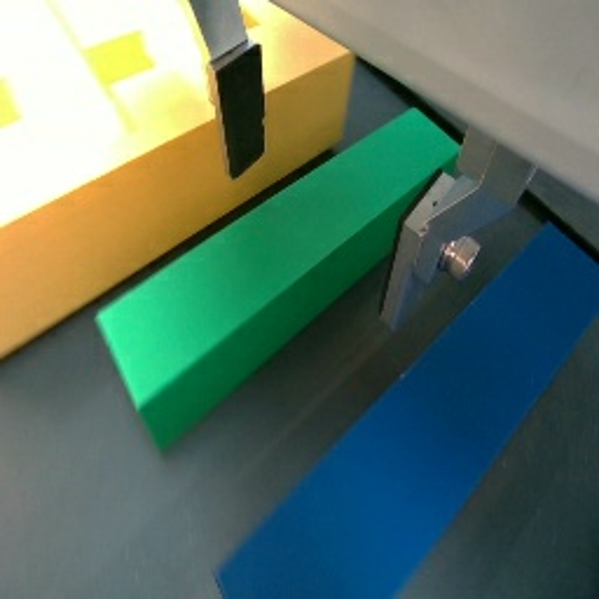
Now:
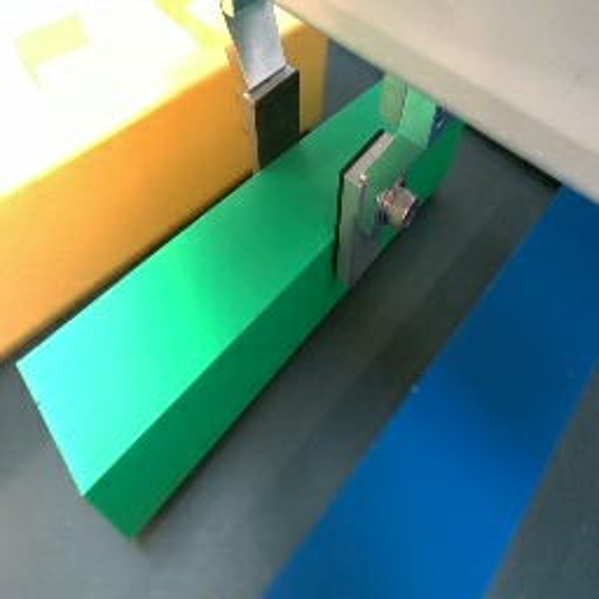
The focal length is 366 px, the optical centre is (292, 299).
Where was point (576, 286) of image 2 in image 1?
[546, 311]
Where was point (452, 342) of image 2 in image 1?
[436, 344]
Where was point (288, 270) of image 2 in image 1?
[307, 270]
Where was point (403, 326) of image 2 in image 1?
[401, 330]
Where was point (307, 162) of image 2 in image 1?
[328, 181]
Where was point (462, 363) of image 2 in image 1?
[442, 362]
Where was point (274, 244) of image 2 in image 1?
[296, 248]
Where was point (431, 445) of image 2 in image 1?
[411, 421]
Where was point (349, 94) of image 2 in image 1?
[370, 119]
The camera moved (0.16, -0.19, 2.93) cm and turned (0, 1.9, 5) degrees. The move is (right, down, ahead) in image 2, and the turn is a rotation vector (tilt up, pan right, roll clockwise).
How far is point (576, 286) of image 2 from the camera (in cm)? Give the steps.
In image 1: (546, 311)
Lens distortion: small
Corrected for the turn = (546, 311) rotated by (0, -1.9, -5) degrees = (529, 290)
Parallax in x = 529 - 576 = -47 px
Pixels from centre = 529 - 292 = 237 px
Depth = (focal length * move right - pixels from centre * move ahead) / parallax = (366 * 0.16 - 237 * 2.93) / (-47) = (58.56 - 694.41) / (-47) = -635.85 / (-47) = 13.5 cm
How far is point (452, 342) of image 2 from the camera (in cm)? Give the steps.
In image 1: (436, 344)
Lens distortion: small, but non-square pixels can throw off triangulation
Estimated depth: about 12.0 cm
